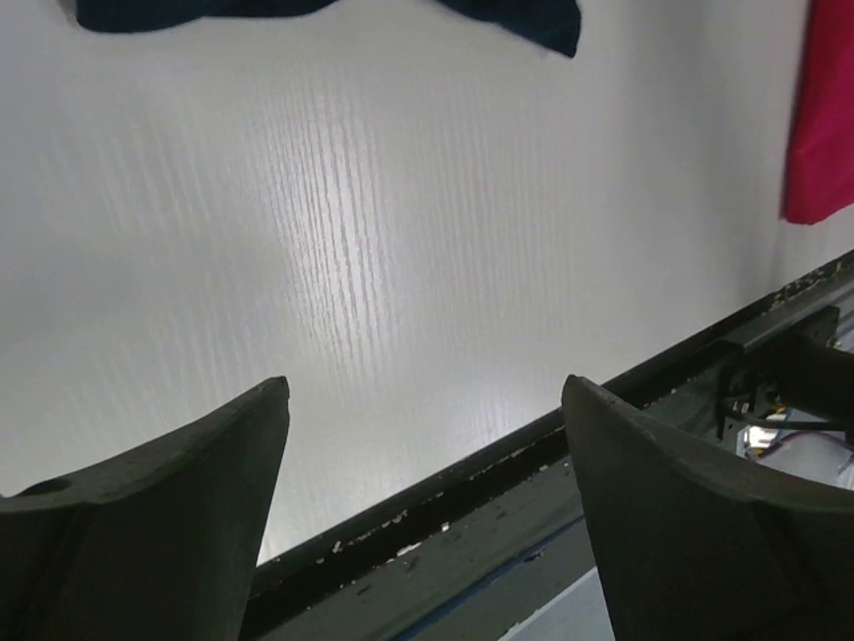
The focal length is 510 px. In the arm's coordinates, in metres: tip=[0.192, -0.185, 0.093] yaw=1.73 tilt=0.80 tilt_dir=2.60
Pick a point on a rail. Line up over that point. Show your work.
Rail: at (534, 461)
Going straight down, the gripper lands at: (320, 320)
Offset right in the image ≈ 0.137 m
Offset up in the image ≈ -0.118 m
Image right, in the arm's axes = (cos(yaw), sin(yaw)) = (cos(1.73), sin(1.73)) = (-0.159, 0.987)
Image up, in the arm's axes = (-sin(yaw), cos(yaw)) = (-0.987, -0.159)
Move = offset right × image right + offset up × image up = 0.137 × (-0.159, 0.987) + (-0.118) × (-0.987, -0.159) = (0.095, 0.154) m
New position = tip + move = (0.192, -0.185) + (0.095, 0.154) = (0.287, -0.031) m
Distance to move = √(0.095² + 0.154²) = 0.181 m
Already lined up (within 0.02 m)? 0.181 ≥ 0.02, so no
